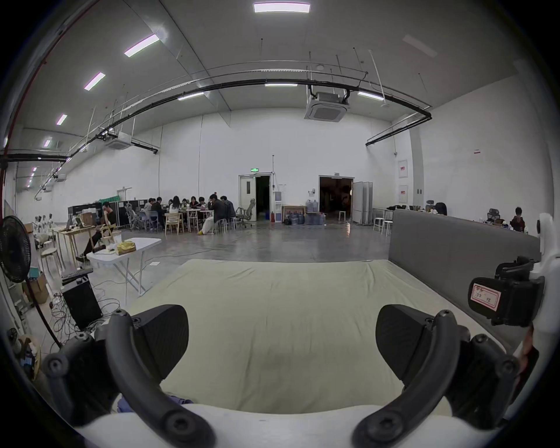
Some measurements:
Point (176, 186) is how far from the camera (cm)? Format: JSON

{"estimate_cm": 687.8}

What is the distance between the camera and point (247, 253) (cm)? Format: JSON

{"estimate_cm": 327.3}

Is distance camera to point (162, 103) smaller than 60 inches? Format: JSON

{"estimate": false}

